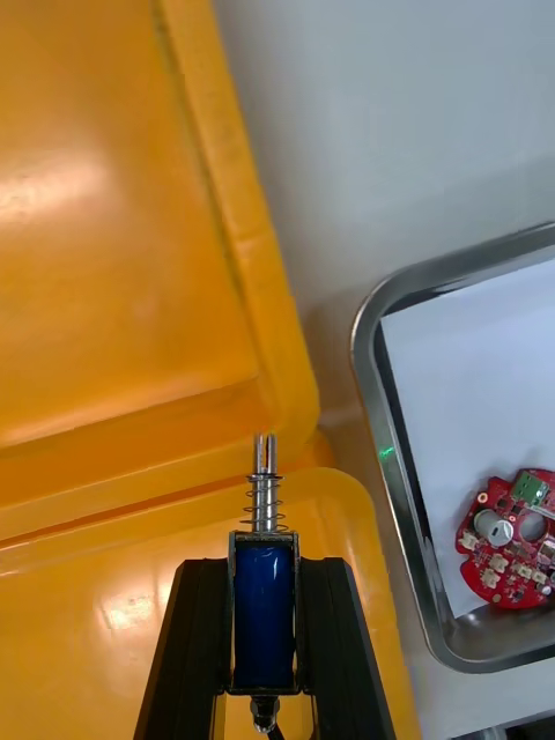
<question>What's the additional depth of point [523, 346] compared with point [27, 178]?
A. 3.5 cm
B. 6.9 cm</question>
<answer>A</answer>
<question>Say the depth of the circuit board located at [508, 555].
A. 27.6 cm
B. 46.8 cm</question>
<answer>A</answer>
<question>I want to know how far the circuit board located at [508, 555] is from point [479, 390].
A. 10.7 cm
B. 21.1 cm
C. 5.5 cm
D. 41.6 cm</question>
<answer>A</answer>
